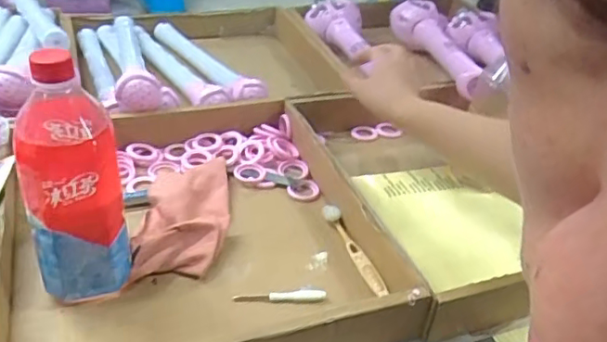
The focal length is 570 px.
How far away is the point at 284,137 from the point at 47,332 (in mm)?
364

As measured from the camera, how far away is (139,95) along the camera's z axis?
27.33 inches

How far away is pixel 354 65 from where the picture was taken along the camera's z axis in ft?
2.40

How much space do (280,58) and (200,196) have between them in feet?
1.76

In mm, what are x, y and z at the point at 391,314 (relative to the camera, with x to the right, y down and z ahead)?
(73, 120, 479)

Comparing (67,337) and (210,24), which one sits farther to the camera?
(210,24)

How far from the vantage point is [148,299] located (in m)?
0.53

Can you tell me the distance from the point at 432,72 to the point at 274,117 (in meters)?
0.33

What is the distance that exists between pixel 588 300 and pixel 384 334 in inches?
17.30

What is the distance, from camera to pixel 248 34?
3.552ft

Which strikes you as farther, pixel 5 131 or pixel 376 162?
pixel 376 162

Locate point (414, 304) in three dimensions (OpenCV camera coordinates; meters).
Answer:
(0.093, 0.112, 0.483)

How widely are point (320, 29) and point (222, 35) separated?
188 millimetres

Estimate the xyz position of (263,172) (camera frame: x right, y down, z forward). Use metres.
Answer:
(-0.049, 0.002, 0.696)

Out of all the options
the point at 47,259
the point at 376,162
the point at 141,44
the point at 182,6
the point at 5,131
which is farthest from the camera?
the point at 182,6

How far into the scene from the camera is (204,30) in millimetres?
1040

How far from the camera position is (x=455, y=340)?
51.7cm

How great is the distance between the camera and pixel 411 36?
40.36 inches

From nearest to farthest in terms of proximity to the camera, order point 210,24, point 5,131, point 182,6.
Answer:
1. point 5,131
2. point 210,24
3. point 182,6

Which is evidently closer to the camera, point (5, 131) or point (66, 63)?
point (66, 63)

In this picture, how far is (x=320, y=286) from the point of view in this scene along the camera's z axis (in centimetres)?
55.6

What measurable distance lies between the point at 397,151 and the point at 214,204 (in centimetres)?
27.5

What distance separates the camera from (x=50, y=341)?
19.03 inches
